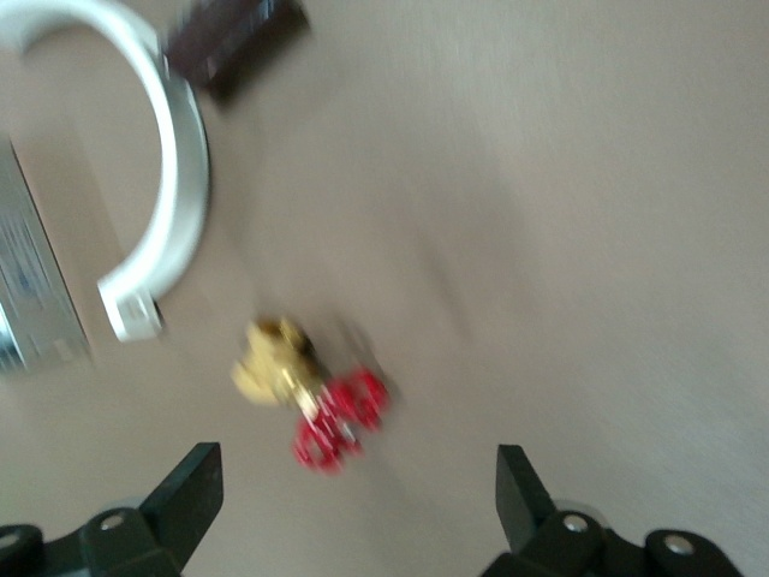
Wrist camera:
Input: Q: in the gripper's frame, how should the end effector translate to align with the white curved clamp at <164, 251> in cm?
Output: Shift 10.1 cm to the left and 7.7 cm up.
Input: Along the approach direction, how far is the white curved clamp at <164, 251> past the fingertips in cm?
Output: 7.3 cm forward.
